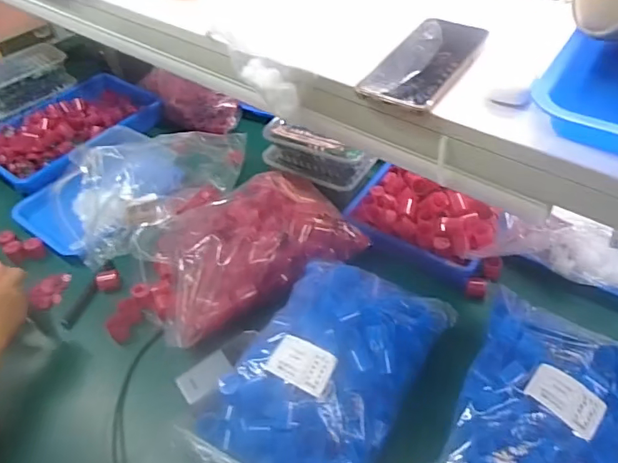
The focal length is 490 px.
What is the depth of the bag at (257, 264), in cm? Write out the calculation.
Opposite edges: (155, 315), (339, 212)
True size ≈ 35.8 cm
Size in the image = √((339 − 155)² + (315 − 212)²) = 211 px
Distance = focal length × true size / size in the image = 490 × 35.8 / 211 = 83.1 cm
